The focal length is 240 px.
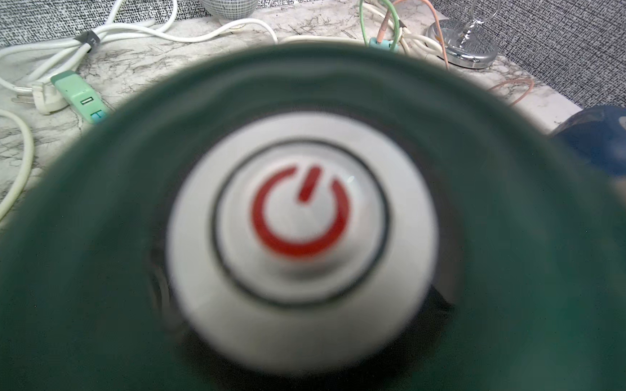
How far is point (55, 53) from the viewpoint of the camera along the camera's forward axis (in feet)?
1.065

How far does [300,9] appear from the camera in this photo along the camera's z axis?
0.488 metres

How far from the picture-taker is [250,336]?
0.270ft

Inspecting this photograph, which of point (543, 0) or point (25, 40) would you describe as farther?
point (543, 0)

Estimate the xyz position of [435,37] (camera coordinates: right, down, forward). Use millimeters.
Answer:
(242, -293, 480)

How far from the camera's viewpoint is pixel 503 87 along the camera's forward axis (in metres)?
0.439

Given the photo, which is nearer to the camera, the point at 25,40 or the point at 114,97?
the point at 114,97

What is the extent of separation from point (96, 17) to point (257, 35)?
27.1cm

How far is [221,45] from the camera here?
390 mm

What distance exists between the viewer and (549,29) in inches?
18.87

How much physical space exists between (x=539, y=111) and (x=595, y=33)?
7.24 inches

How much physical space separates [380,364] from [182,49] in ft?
1.489

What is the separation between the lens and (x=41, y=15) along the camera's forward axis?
14.61 inches

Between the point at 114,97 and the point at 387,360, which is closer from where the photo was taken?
the point at 387,360

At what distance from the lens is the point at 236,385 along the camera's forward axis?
6.8 cm

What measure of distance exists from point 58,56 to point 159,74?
12.9 centimetres

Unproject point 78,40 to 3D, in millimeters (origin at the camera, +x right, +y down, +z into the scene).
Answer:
(-333, -207, 338)

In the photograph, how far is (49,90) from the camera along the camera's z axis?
0.910ft

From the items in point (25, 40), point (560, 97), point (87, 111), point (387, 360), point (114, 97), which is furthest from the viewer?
point (560, 97)

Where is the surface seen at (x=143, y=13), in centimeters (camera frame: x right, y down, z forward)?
(-29.2, -29.4, 41.0)

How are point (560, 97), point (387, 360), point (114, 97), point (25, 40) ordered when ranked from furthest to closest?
point (560, 97) → point (25, 40) → point (114, 97) → point (387, 360)

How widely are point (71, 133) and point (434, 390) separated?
38.8cm

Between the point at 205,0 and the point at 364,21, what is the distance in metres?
0.301
